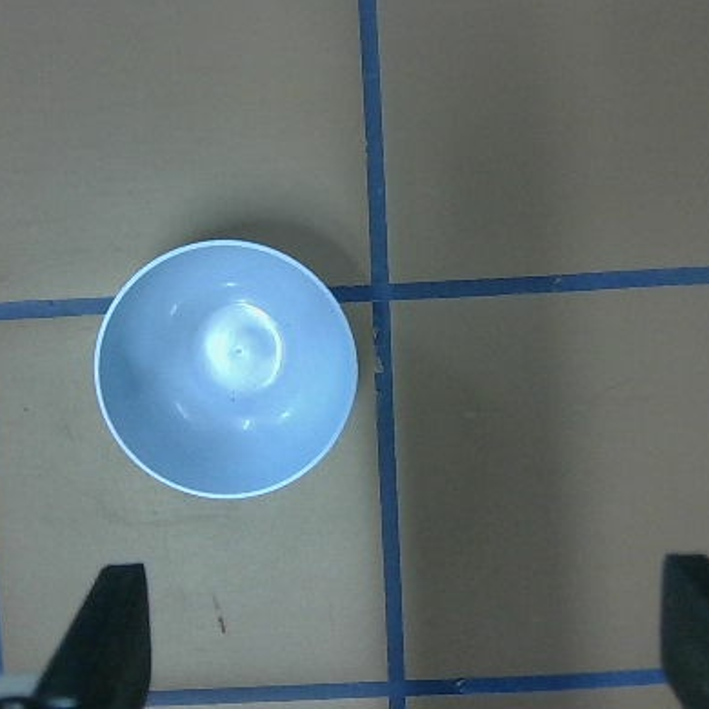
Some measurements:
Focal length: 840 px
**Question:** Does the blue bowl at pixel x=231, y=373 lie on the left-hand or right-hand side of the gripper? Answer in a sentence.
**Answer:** Pretty sure it's left.

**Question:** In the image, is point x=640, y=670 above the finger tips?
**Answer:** No.

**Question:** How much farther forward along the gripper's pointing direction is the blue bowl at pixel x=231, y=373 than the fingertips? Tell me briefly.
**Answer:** Estimated 324 mm.

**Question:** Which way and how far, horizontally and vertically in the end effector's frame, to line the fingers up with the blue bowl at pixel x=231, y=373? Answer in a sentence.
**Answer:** It's 74 mm left and 36 mm down in the gripper's frame.

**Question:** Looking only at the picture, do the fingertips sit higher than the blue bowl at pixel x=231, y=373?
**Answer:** No.

